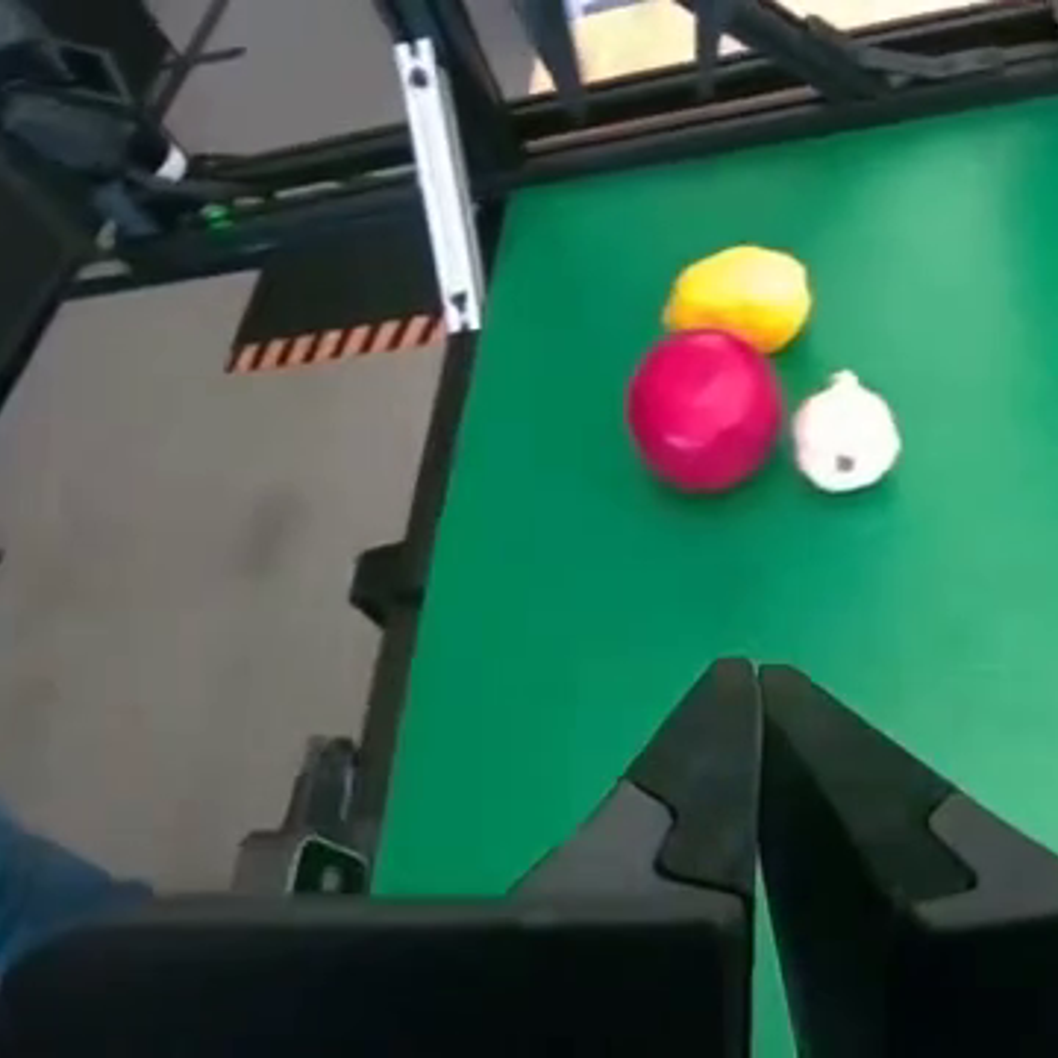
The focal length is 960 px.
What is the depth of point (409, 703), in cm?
41.0
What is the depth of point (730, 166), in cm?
55.1
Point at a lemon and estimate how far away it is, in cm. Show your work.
Location: (739, 292)
Opposite edges: (681, 279), (807, 310)
Span in pixels = √((807 − 681)² + (310 − 279)²) = 130 px
True span ≈ 6.0 cm
Distance from the camera = focal length × true span / span in pixels = 960 × 6.0 / 130 = 44.3 cm
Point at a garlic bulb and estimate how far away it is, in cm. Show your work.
Location: (841, 415)
Opposite edges: (805, 476), (882, 399)
Span in pixels = √((882 − 805)² + (476 − 399)²) = 109 px
True span ≈ 4.4 cm
Distance from the camera = focal length × true span / span in pixels = 960 × 4.4 / 109 = 38.8 cm
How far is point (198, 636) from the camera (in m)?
1.58
